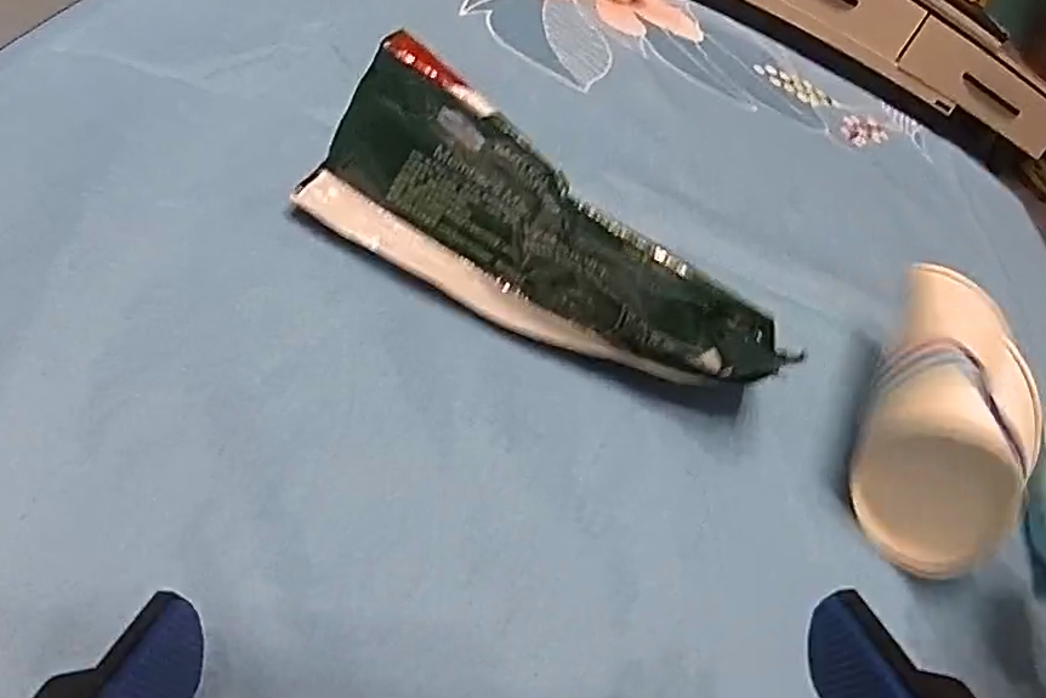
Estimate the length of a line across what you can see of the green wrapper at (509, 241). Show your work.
Actual size ≈ 11.7 cm
Edge pixels: (344, 115), (690, 380)
Apparent size = √((690 - 344)² + (380 - 115)²) = 436 px
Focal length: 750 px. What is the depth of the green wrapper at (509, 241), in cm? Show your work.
Distance = focal length × actual size / apparent size = 750 × 11.7 / 436 = 20.1 cm
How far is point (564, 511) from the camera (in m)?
0.174
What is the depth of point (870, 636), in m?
0.091
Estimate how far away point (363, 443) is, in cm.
16.7
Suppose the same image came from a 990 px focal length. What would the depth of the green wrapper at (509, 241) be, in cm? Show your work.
Distance = focal length × actual size / apparent size = 990 × 11.7 / 436 = 26.6 cm
